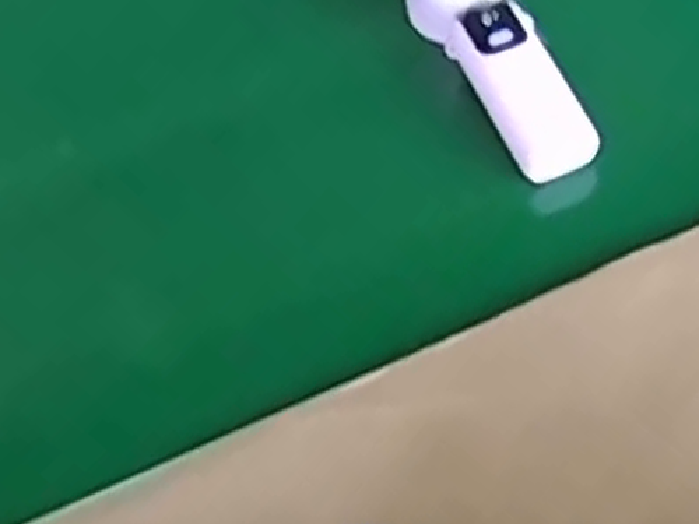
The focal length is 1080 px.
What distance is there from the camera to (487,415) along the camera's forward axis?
0.48m

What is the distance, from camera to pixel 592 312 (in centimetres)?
49.4

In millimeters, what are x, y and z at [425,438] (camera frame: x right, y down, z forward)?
(34, 79, 478)

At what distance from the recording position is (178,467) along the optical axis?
1.573 ft

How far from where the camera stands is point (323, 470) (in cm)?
46.6

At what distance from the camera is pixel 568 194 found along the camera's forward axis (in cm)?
57.0

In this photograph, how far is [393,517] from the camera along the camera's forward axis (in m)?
0.46

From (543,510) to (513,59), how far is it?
24.0 cm

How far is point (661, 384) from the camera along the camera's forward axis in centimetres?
48.5

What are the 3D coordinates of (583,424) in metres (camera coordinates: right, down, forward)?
(0.108, 0.075, 0.484)

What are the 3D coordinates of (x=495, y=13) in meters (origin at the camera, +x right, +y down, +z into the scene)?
(0.080, -0.134, 0.590)

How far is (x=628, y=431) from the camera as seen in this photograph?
1.582ft

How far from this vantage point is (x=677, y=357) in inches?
19.14
